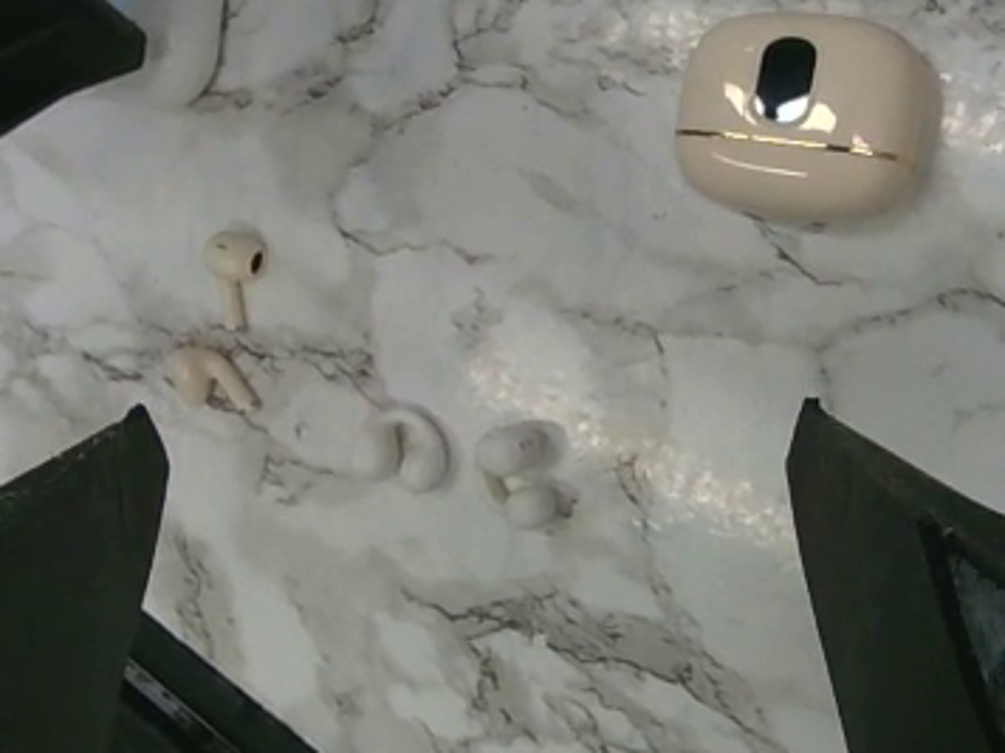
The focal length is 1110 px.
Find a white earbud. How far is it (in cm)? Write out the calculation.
Pixel: (402, 444)
Edges: (398, 475), (419, 410)
Span in the image = √((419 − 398)² + (475 − 410)²) = 68 px
Real span ≈ 2.0 cm
Distance = focal length × real span ÷ span in the image = 1110 × 2.0 ÷ 68 = 32.6 cm
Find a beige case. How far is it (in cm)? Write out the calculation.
Pixel: (839, 153)
Edges: (681, 107), (934, 130)
Span in the image = √((934 − 681)² + (130 − 107)²) = 254 px
Real span ≈ 5.5 cm
Distance = focal length × real span ÷ span in the image = 1110 × 5.5 ÷ 254 = 24.0 cm
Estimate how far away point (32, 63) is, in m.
0.28
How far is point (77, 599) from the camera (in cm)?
11.9
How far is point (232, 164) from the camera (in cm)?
35.0
